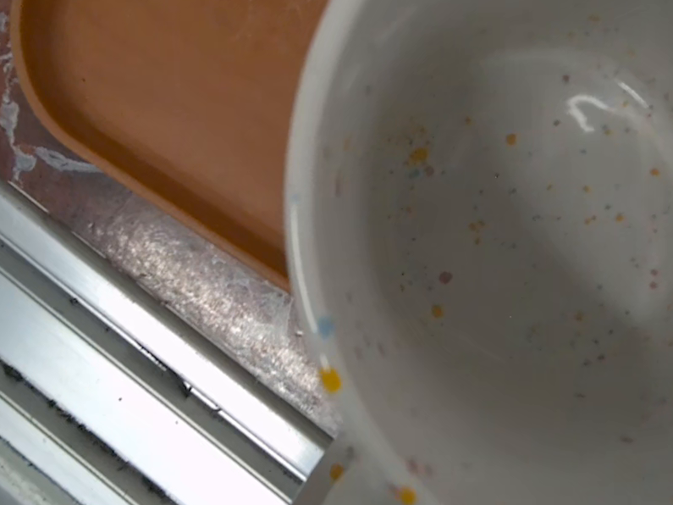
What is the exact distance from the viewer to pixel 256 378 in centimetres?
17.0

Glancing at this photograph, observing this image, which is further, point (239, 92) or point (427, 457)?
point (239, 92)

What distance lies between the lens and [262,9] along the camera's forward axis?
0.159 m

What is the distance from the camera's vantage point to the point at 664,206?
0.138 metres

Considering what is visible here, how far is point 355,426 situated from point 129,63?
137mm

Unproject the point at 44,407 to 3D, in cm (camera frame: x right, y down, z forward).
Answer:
(-9.0, 4.5, 18.0)

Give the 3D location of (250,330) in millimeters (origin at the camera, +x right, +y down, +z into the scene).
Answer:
(-25, 21, 168)

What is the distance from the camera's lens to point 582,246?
0.145 metres

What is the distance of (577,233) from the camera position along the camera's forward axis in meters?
0.145

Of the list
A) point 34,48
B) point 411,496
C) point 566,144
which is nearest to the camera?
point 411,496

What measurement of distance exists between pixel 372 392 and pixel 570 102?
4.04 inches

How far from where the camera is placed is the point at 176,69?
164 millimetres

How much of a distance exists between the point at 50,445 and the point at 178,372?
0.047 meters

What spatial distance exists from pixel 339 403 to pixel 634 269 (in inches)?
4.26

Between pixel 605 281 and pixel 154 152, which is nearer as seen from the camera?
pixel 605 281

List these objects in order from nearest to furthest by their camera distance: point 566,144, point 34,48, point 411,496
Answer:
1. point 411,496
2. point 566,144
3. point 34,48

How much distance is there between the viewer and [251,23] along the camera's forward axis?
0.524ft

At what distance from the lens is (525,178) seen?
0.145 metres

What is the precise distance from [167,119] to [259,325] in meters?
0.062

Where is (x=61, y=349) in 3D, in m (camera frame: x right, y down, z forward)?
(-0.084, 0.027, 0.177)

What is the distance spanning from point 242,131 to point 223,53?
0.84 inches

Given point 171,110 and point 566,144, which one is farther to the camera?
point 171,110

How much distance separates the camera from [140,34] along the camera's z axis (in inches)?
6.48
